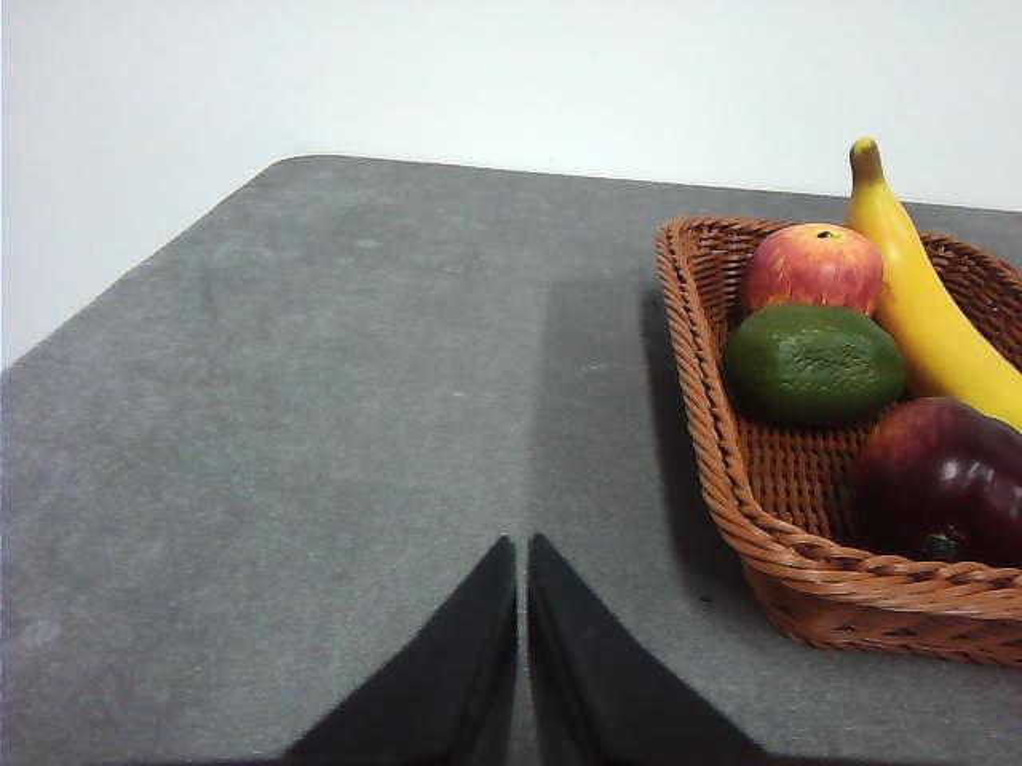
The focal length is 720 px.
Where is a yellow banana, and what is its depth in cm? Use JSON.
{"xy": [952, 363], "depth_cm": 34.1}
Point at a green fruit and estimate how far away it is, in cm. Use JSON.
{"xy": [804, 366], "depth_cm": 32.0}
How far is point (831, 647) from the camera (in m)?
0.249
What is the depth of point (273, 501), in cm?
29.6
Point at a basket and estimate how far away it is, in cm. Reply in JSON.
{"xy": [775, 482], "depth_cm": 31.3}
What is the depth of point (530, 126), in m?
0.680
